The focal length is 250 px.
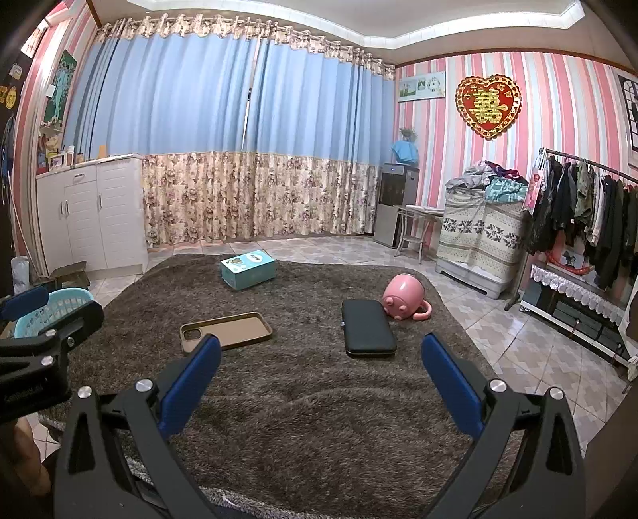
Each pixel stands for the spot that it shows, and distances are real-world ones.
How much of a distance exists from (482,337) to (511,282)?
3.209 feet

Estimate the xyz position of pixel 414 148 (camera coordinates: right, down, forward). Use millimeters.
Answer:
(1189, -1433, 2696)

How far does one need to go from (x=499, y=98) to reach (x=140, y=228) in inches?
142.70

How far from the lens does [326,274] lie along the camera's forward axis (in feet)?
2.010

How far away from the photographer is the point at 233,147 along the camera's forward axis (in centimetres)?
218.6

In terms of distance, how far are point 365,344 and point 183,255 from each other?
575mm

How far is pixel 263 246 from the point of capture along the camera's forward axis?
2.512 meters

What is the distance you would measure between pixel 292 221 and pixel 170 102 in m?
1.936

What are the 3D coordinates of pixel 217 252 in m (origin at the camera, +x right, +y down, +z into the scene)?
(-0.978, -0.095, 2.222)

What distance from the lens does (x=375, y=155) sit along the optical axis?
2.957 m

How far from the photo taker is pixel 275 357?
0.339m

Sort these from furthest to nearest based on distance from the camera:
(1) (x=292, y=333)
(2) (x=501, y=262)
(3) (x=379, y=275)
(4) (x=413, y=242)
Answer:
(4) (x=413, y=242) > (2) (x=501, y=262) > (3) (x=379, y=275) > (1) (x=292, y=333)

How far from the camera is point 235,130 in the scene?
6.956 ft

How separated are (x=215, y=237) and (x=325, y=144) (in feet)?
5.341

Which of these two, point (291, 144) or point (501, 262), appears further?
point (291, 144)

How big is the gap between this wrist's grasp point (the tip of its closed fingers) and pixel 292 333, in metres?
0.290

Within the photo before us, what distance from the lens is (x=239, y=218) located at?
2.493m

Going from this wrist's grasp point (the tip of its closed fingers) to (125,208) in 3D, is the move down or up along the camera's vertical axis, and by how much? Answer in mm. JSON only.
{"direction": "up", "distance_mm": 439}

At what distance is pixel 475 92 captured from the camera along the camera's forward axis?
72.18 inches

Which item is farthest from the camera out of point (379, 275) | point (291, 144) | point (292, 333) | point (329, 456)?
point (291, 144)

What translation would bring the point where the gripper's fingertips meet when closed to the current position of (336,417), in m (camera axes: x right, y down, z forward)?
(0.018, 0.143, 0.115)

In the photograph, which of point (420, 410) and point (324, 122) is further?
point (324, 122)

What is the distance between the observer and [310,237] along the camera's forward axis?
2973 mm

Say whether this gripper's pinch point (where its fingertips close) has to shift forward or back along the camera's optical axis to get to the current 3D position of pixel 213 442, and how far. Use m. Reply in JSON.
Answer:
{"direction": "forward", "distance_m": 0.059}

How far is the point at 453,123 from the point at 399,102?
975 mm

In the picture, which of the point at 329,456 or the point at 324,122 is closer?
the point at 329,456

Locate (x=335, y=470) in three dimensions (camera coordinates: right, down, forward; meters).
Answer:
(0.016, 0.205, 0.179)
